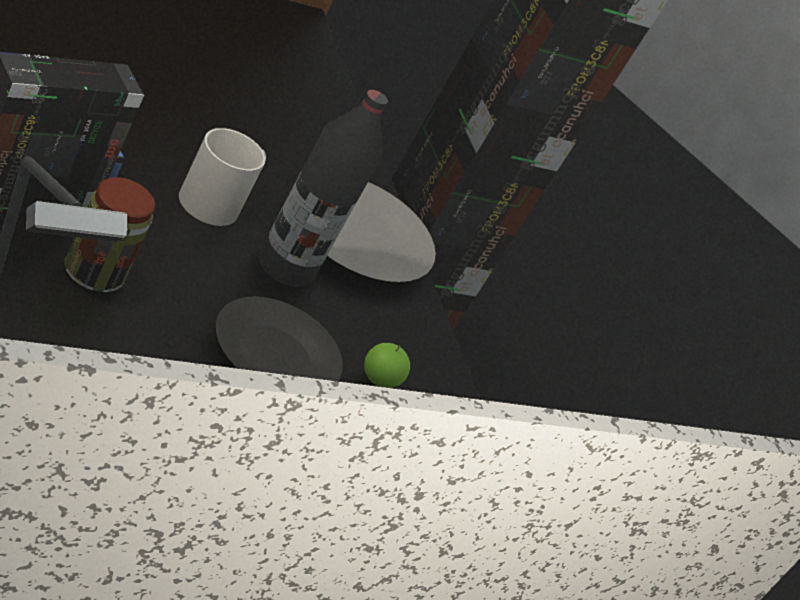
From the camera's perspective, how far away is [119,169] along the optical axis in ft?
6.843

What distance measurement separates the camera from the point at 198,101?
92.13 inches

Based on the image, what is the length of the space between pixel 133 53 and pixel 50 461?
134.9 cm

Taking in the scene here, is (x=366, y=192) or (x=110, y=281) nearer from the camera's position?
(x=110, y=281)

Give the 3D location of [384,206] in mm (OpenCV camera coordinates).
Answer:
(-25, -148, 2334)

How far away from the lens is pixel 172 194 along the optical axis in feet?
6.986

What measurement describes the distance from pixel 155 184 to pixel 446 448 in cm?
101.0

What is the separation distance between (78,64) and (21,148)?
0.424ft

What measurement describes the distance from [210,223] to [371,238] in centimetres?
27.4

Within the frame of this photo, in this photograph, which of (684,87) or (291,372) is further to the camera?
(684,87)

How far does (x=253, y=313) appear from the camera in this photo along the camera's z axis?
1.995 m

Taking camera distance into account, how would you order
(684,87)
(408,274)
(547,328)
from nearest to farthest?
1. (408,274)
2. (547,328)
3. (684,87)

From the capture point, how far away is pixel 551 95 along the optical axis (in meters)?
3.166

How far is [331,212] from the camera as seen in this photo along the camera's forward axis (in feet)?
6.613

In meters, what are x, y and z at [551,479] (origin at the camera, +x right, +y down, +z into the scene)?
(0.136, 0.161, 1.319)

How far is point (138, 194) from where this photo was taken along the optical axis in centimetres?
186.3

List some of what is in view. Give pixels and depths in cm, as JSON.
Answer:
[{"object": "mug", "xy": [219, 181], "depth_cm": 207.1}, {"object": "jar", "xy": [108, 257], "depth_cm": 186.1}]

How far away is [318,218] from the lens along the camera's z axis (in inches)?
79.55
